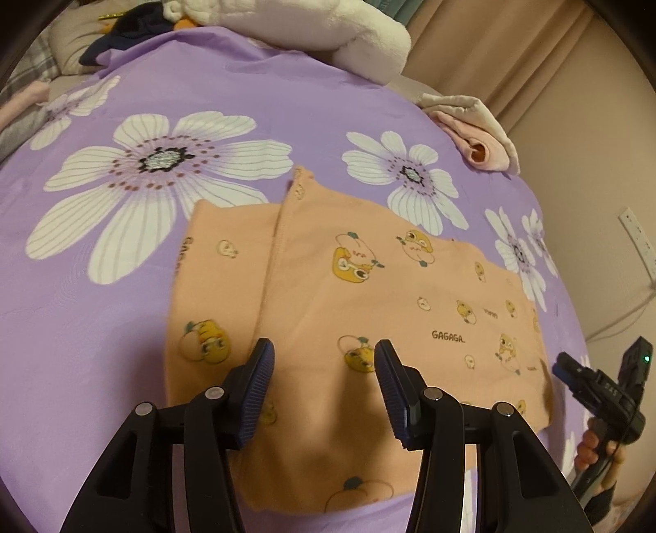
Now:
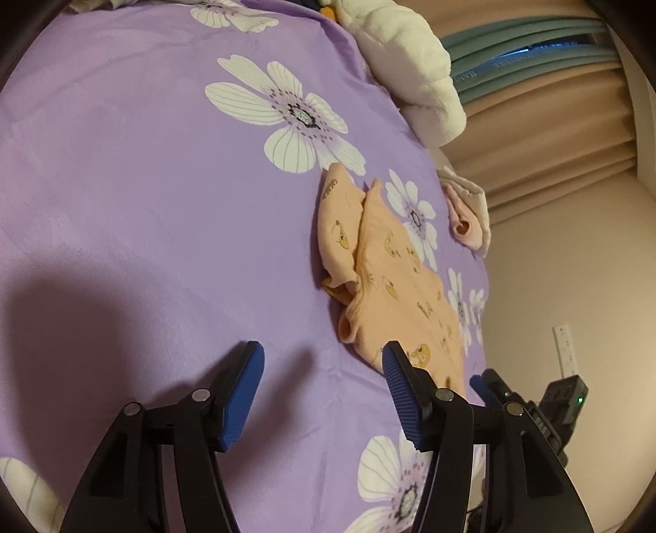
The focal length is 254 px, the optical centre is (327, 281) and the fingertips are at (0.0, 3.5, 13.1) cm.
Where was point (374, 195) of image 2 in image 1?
[297, 200]
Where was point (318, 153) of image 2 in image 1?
[183, 198]
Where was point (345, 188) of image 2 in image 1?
[219, 234]
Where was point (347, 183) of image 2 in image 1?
[228, 220]
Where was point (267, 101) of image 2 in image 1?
[104, 184]
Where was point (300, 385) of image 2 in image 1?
out of view
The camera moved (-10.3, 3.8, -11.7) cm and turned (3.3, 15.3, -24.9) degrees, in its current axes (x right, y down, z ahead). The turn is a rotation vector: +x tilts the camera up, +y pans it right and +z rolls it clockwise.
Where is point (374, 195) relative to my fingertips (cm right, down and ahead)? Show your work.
Match in image 1: (297, 200)
Lens distortion: small
With the camera's turn undone = (297, 200) rotated by (-3.3, -15.3, 24.9) degrees = (264, 192)
Disparity in x = 264 − 374 = -110 px
Pixels from centre = 264 − 327 = -63 px
Depth = (focal length × move right − pixels from centre × move ahead) ÷ disparity = (254 × (-10.3) − (-63) × (-11.7)) ÷ (-110) = (-2616.2 − 737.1) ÷ (-110) = -3353.3 ÷ (-110) = 30.5 cm
Right of the camera ≈ 6.0 cm
Down from the camera ≈ -10.9 cm
From the fingertips = (right, down, depth) − fingertips = (6.0, -10.9, 30.5) − (0.0, 3.5, 13.1) = (6.0, -14.4, 17.4) cm
Between the fingers? no
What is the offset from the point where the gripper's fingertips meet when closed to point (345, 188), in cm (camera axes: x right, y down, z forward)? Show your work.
Match in image 1: (219, 234)
Lens distortion: small
With the camera's turn undone = (219, 234) rotated by (-3.3, -15.3, 24.9) degrees = (165, 180)
Disparity in x = 165 − 345 = -180 px
Pixels from centre = 165 − 327 = -162 px
Depth = (focal length × move right − pixels from centre × move ahead) ÷ disparity = (254 × (-10.3) − (-162) × (-11.7)) ÷ (-180) = (-2616.2 − 1895.4) ÷ (-180) = -4511.6 ÷ (-180) = 25.1 cm
Right of the camera ≈ 2.0 cm
Down from the camera ≈ -9.6 cm
From the fingertips = (right, down, depth) − fingertips = (2.0, -9.6, 25.1) − (0.0, 3.5, 13.1) = (2.0, -13.1, 12.0) cm
Between the fingers? no
